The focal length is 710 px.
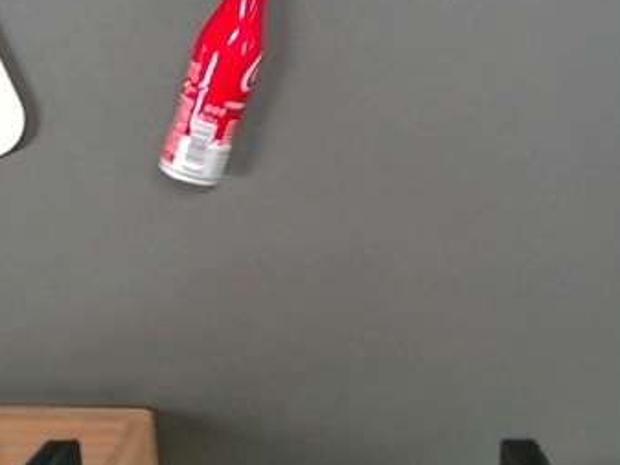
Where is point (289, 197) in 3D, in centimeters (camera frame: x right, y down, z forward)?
(-1.7, -3.1, 62.2)

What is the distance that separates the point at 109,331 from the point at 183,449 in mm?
140

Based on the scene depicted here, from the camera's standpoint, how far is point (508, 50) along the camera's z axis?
58.1 centimetres

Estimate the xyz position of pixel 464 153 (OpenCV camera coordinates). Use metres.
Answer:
(0.134, -0.069, 0.608)

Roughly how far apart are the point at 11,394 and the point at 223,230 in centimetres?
26.4

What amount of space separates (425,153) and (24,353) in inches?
16.28

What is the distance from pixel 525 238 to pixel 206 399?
333mm

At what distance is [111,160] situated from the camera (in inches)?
24.19

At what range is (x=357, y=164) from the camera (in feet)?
2.01

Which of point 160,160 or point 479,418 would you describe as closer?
point 160,160

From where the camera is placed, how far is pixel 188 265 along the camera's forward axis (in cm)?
64.2

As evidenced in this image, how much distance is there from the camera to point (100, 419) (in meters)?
0.67

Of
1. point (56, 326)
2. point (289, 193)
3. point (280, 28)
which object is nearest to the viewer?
point (280, 28)

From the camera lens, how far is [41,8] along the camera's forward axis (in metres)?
0.58

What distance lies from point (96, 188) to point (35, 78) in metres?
0.10

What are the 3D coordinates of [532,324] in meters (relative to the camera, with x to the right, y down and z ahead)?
(0.207, 0.085, 0.656)

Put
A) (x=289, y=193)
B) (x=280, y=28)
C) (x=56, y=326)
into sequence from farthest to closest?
(x=56, y=326), (x=289, y=193), (x=280, y=28)

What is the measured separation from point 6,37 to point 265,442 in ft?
1.43

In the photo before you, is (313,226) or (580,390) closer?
(313,226)

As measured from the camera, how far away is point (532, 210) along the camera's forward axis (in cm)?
62.2

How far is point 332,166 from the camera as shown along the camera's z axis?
0.61 meters

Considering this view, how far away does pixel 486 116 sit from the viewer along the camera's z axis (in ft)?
1.96

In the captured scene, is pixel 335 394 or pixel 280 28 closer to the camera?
pixel 280 28
